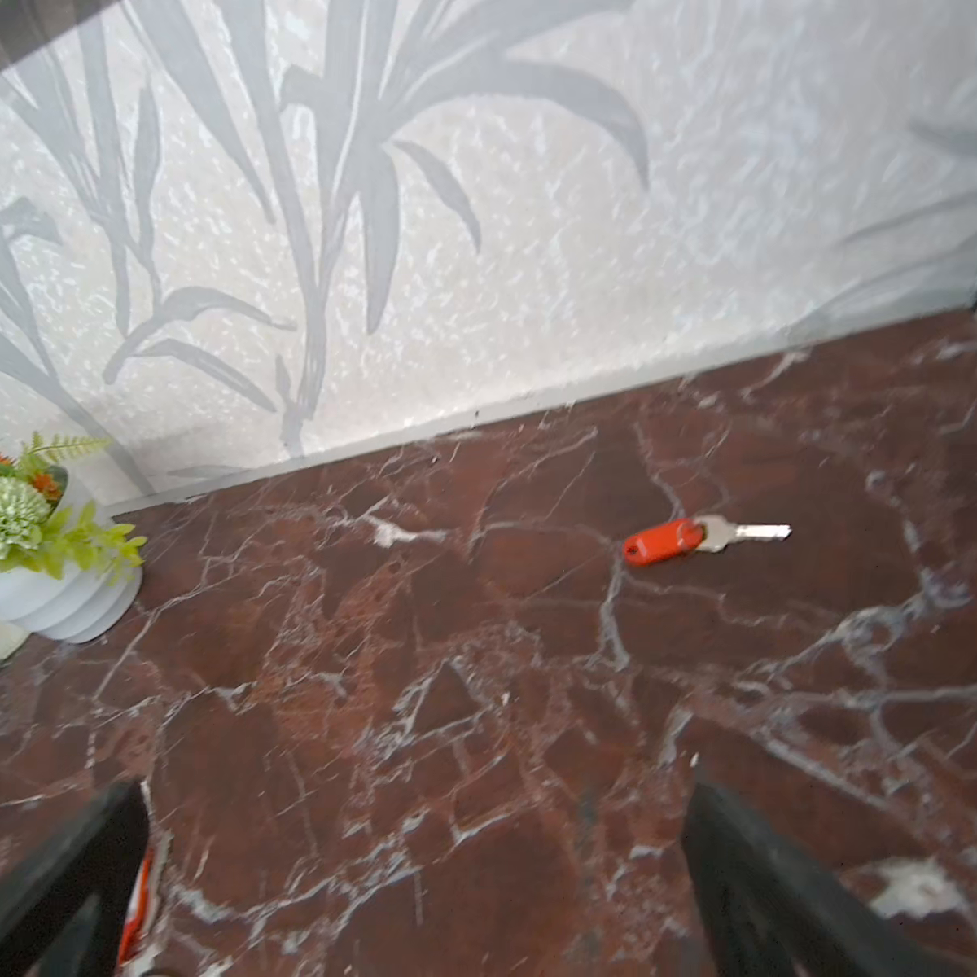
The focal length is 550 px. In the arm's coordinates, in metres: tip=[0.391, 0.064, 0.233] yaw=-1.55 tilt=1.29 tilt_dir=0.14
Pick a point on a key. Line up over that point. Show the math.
Key: pixel (702, 534)
Spot straight below the gripper: below the picture
Error right in the picture ≈ 0.118 m
Error up in the picture ≈ 0.200 m
Picture right, in the arm's axes = (cos(yaw), sin(yaw)) = (cos(-1.55), sin(-1.55)) = (0.021, -1.000)
Picture up, in the arm's axes = (-sin(yaw), cos(yaw)) = (1.000, 0.021)
Move = error right × picture right + error up × picture up = 0.118 × (0.021, -1.000) + 0.200 × (1.000, 0.021) = (0.202, -0.114) m
New position = tip + move = (0.391, 0.064) + (0.202, -0.114) = (0.593, -0.050) m
Length of the move = √(0.202² + (-0.114)²) = 0.232 m
Lined up before the move (within 0.02 m)? 0.232 ≥ 0.02, so no
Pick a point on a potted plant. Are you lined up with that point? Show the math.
Potted plant: pixel (34, 561)
Spot straight below the gripper: below the picture
Error right in the picture ≈ -0.326 m
Error up in the picture ≈ 0.225 m
Picture right, in the arm's axes = (cos(yaw), sin(yaw)) = (cos(-1.55), sin(-1.55)) = (0.021, -1.000)
Picture up, in the arm's axes = (-sin(yaw), cos(yaw)) = (1.000, 0.021)
Move = error right × picture right + error up × picture up = -0.326 × (0.021, -1.000) + 0.225 × (1.000, 0.021) = (0.218, 0.331) m
New position = tip + move = (0.391, 0.064) + (0.218, 0.331) = (0.609, 0.395) m
Length of the move = √(0.218² + 0.331²) = 0.396 m
Lined up (within 0.02 m)? 0.396 ≥ 0.02, so no
